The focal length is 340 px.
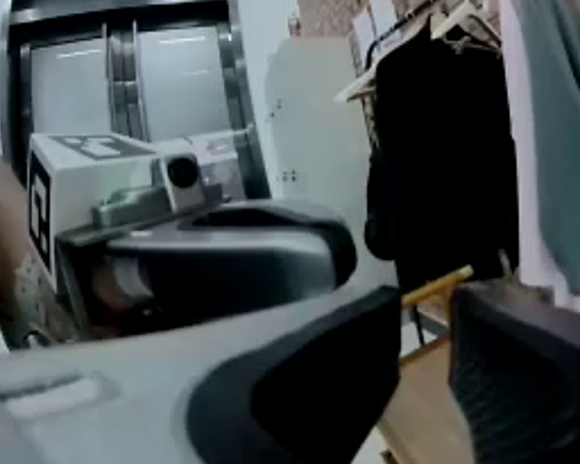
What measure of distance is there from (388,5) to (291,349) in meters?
1.738

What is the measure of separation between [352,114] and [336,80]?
0.750ft

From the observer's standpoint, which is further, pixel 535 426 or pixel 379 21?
pixel 379 21

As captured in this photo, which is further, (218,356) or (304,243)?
(304,243)

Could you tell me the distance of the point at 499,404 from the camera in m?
0.085

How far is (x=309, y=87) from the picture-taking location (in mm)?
1888

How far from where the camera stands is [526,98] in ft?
1.262

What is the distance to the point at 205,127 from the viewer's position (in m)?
2.975

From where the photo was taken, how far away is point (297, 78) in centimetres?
187.6

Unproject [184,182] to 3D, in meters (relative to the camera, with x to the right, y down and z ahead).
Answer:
(-0.061, -0.026, 0.207)

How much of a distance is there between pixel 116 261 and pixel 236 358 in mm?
115

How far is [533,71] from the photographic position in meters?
0.357

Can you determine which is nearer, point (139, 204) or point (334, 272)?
point (334, 272)

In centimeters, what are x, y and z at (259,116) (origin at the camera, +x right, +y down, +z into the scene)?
(-28.1, -91.4, 278.4)

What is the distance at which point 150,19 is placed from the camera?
2.778m

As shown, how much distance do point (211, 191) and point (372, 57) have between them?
48.12 inches

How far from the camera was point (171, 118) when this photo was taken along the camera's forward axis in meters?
2.954

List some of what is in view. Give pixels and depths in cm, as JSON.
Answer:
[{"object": "shelf", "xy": [427, 437], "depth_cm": 52.9}]
